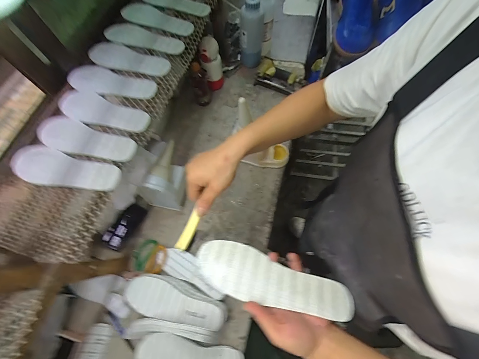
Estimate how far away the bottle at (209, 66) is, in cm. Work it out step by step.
Edge pixels: (207, 35), (215, 90)
Actual span ≈ 21.4 cm
Span in the image = √((215 - 207)² + (90 - 35)²) = 56 px
Focal length ≈ 210 px
Distance = focal length × actual span / span in the image = 210 × 21.4 / 56 = 80.2 cm
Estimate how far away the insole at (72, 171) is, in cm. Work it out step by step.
Edge pixels: (12, 157), (115, 186)
Actual span ≈ 22.5 cm
Span in the image = √((115 - 12)² + (186 - 157)²) = 107 px
Distance = focal length × actual span / span in the image = 210 × 22.5 / 107 = 44.2 cm
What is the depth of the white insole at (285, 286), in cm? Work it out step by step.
Edge pixels: (196, 253), (352, 318)
Actual span ≈ 26.8 cm
Span in the image = √((352 - 196)² + (318 - 253)²) = 169 px
Distance = focal length × actual span / span in the image = 210 × 26.8 / 169 = 33.3 cm
